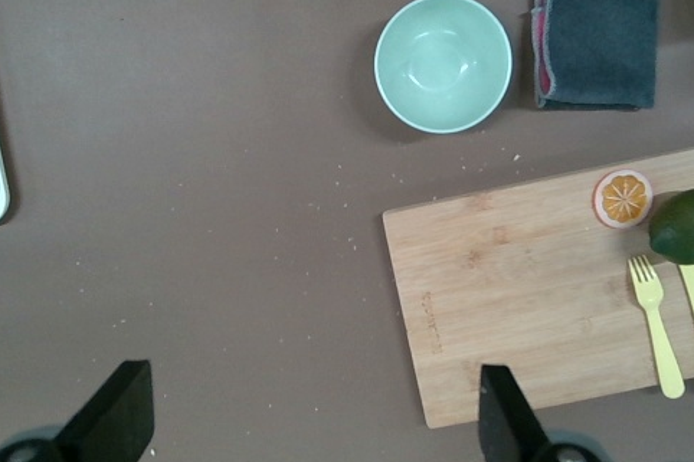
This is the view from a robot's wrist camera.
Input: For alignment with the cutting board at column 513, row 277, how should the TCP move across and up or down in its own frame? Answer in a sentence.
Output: To line the gripper up with the cutting board at column 513, row 277 in its own frame, it should move 17 centimetres to the right and 9 centimetres down.
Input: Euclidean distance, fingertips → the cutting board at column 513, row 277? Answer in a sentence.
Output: The gap between the jaw tips and the cutting board at column 513, row 277 is about 43 centimetres.
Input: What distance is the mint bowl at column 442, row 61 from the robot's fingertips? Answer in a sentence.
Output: Measured at the fingertips, my distance to the mint bowl is 41 centimetres.
